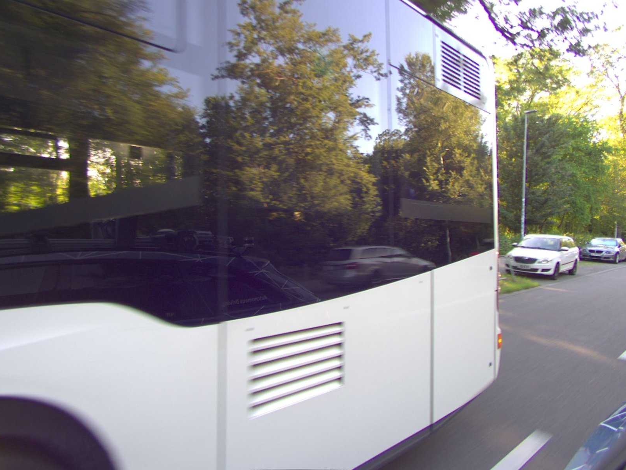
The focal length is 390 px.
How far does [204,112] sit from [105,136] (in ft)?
1.17

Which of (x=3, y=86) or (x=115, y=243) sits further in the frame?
(x=3, y=86)

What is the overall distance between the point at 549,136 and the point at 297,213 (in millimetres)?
29036

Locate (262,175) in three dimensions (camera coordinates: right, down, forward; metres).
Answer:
(-0.20, -0.22, 1.48)

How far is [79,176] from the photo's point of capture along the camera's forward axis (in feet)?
5.03

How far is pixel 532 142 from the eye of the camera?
26.8 m

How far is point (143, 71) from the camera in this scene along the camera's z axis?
1.13m

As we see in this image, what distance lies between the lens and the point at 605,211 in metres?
42.4

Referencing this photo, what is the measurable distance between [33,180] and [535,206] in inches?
1237

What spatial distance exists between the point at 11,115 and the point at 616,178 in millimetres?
54153

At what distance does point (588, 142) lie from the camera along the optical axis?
1390 inches

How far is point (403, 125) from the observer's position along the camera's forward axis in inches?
86.5

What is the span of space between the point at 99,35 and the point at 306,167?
0.86m

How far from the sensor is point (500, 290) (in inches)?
405

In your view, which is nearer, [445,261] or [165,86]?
[165,86]

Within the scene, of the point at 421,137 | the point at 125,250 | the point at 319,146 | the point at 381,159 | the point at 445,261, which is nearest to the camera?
the point at 125,250

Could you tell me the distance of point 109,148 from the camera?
1355mm

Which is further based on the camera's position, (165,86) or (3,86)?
(3,86)

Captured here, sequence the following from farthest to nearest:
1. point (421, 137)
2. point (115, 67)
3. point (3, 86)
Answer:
point (3, 86)
point (421, 137)
point (115, 67)

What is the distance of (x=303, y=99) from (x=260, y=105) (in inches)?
8.6

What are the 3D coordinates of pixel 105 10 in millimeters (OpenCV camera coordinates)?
(-610, -632, 1112)

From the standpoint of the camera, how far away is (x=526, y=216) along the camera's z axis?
27.0 meters

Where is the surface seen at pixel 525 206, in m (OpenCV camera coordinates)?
(13.15, -1.74, 24.54)
